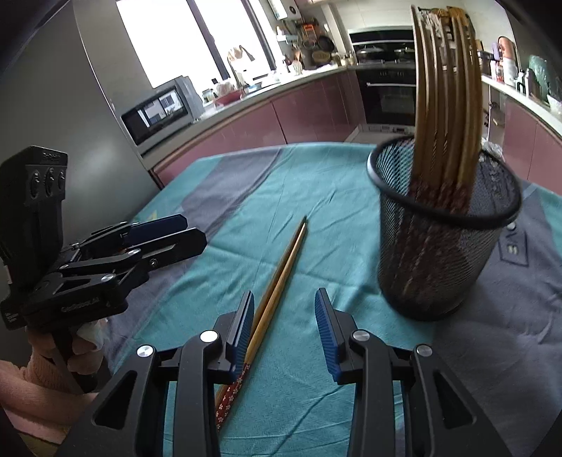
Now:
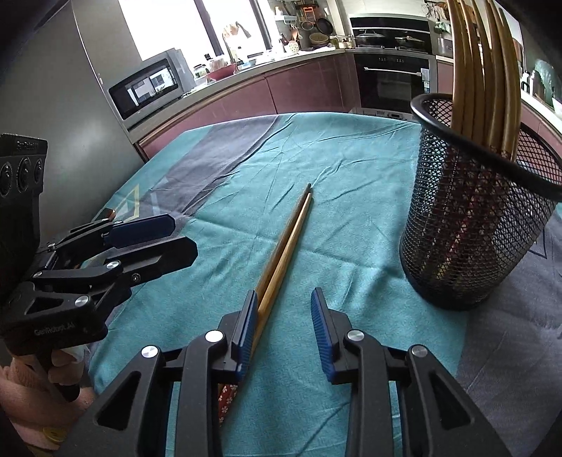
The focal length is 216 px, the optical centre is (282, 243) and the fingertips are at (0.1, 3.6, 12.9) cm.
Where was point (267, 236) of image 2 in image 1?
[269, 261]
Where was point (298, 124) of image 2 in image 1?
[297, 156]
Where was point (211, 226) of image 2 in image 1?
[223, 253]
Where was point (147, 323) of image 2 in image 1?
[169, 333]
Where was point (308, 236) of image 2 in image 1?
[302, 261]
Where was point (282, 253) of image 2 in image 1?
[280, 275]
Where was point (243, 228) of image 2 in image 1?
[250, 255]
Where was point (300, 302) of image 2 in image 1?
[293, 314]
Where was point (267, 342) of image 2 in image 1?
[265, 349]
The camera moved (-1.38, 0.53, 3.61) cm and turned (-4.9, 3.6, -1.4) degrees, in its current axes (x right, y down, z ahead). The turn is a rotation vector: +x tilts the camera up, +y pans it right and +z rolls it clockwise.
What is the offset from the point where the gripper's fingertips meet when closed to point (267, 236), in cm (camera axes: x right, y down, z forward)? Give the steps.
Same point in image 1: (269, 261)
Lens distortion: small
With the camera's turn undone = (269, 261) rotated by (4.9, -3.6, 1.4) degrees = (255, 242)
Parallax in x = 255 − 267 = -12 px
Pixels from centre = 255 − 282 = -27 px
Depth = (focal length × move right − pixels from centre × move ahead) / parallax = (216 × (-1.38) − (-27) × 3.61) / (-12) = (-298.08 − (-97.47)) / (-12) = -200.61 / (-12) = 16.7 cm
Right of the camera = (x − centre x) × depth / focal length = (267 − 282) × 16.7 / 216 = -1.2 cm
Down from the camera = (y − centre y) × depth / focal length = (236 − 243) × 16.7 / 216 = -0.5 cm
From the fingertips = (right, down, depth) − fingertips = (-1.2, -0.5, 16.7) − (0.1, 3.6, 12.9) = (-1.3, -4.1, 3.8) cm
Between the fingers? no
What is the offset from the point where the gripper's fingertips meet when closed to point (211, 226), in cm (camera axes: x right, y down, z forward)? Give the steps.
Same point in image 1: (223, 253)
Lens distortion: small
With the camera's turn undone = (223, 253) rotated by (4.9, -3.6, 1.4) degrees = (208, 233)
Parallax in y = 233 − 226 = 7 px, too small to triangulate
Depth ≈ 19.4 cm
Right of the camera ≈ -6.7 cm
Down from the camera ≈ -1.6 cm
From the fingertips = (right, down, depth) − fingertips = (-6.7, -1.6, 19.4) − (0.1, 3.6, 12.9) = (-6.8, -5.2, 6.5) cm
Between the fingers? no
